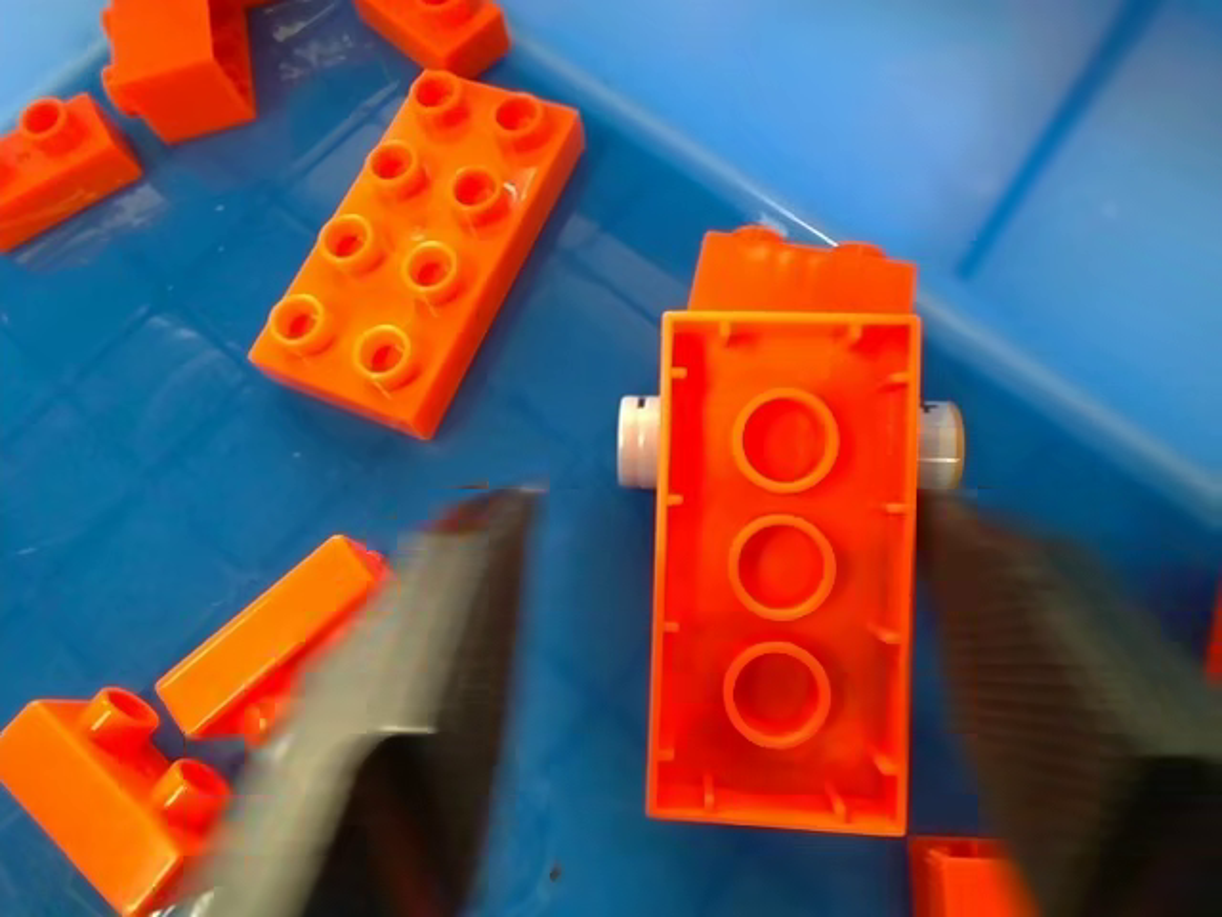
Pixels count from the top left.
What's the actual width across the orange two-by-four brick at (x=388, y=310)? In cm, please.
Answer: 3.4
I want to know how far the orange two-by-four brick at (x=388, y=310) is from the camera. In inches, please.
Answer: 4.9
